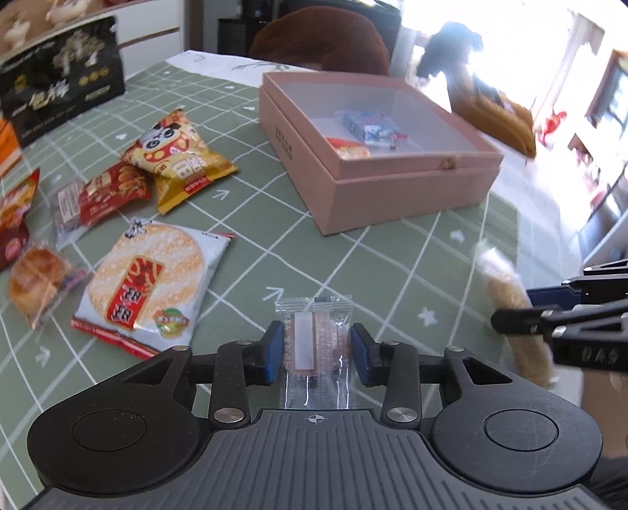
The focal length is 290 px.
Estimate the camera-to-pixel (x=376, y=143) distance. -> 316 millimeters.
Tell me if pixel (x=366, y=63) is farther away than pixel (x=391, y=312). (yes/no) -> Yes.
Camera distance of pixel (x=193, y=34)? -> 2222 millimeters.
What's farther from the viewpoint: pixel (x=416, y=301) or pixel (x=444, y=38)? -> Pixel (x=444, y=38).
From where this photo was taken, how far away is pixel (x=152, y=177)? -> 238 millimeters.
